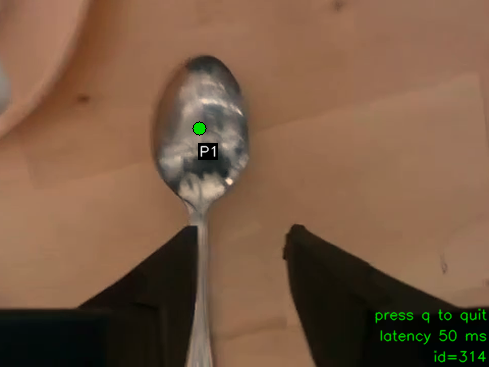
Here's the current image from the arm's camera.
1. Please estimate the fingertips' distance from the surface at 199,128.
0.045m
